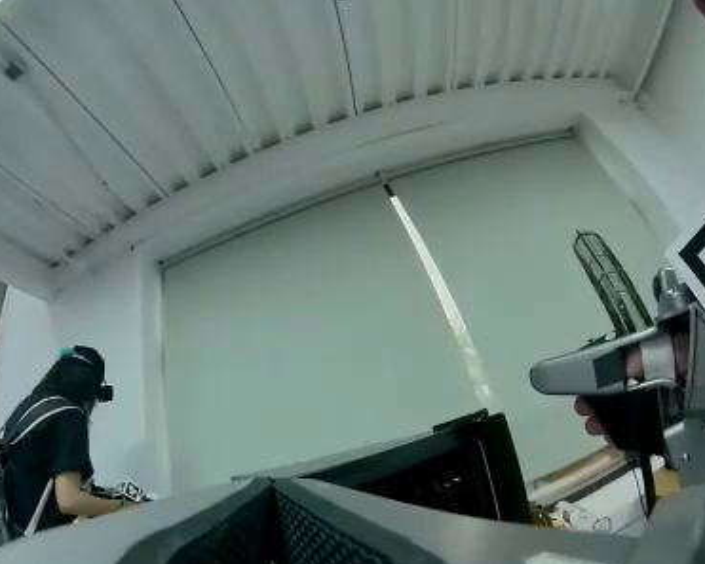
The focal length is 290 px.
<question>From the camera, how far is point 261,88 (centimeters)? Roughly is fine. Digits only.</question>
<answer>151</answer>
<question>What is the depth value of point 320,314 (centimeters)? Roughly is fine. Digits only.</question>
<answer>159</answer>
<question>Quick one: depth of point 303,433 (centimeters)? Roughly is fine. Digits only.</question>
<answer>129</answer>
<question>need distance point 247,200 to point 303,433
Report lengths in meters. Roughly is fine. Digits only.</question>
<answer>1.48</answer>
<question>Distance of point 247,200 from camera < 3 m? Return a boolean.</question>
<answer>True</answer>
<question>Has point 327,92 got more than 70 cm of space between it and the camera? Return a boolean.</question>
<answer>True</answer>
